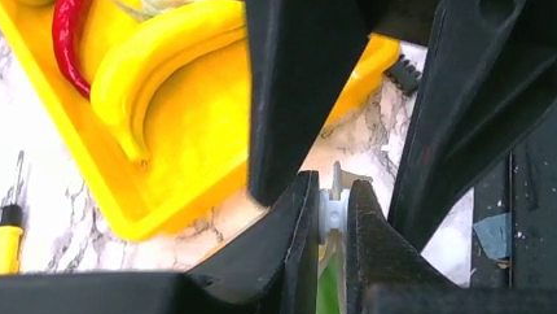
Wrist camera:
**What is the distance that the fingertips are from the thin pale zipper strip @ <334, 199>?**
0.019 m

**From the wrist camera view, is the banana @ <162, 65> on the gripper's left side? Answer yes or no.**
yes

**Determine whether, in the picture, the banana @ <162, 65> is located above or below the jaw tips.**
above

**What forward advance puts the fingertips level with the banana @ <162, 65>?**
0.227 m

